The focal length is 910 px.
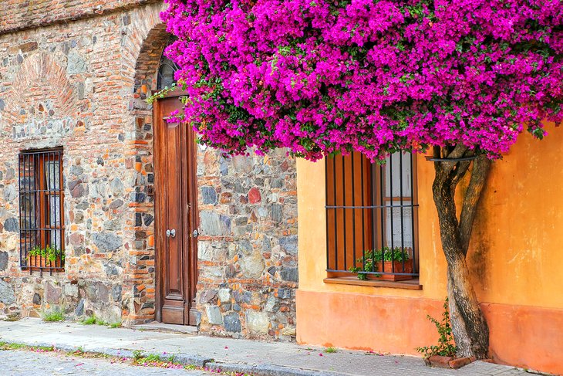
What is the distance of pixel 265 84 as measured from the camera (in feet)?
24.4

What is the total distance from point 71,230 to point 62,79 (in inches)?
84.2

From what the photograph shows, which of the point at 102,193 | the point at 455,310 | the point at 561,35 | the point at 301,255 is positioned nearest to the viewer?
the point at 561,35

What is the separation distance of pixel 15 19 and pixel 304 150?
286 inches

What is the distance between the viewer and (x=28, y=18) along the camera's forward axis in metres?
13.1

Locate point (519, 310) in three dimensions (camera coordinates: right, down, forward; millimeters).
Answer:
(2135, 1100, 8141)

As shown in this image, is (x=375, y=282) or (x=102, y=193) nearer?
(x=375, y=282)

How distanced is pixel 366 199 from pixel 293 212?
0.88 meters

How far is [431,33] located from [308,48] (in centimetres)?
100

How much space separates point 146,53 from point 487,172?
17.8 feet

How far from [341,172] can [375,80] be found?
8.99 ft

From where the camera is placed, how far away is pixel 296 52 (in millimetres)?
7309

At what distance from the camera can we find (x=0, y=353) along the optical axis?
421 inches

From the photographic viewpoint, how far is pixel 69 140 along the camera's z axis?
1273 cm

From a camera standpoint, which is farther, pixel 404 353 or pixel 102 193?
pixel 102 193

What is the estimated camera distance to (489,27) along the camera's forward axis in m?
6.88

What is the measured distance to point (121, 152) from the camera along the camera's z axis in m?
12.1

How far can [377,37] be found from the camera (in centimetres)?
717

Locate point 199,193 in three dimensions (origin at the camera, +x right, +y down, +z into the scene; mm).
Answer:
(-1010, 66, 11156)

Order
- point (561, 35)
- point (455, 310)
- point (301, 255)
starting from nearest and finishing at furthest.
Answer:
point (561, 35), point (455, 310), point (301, 255)

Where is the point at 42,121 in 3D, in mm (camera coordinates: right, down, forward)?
(-3455, -960, 13133)

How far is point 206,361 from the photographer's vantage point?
9133 millimetres
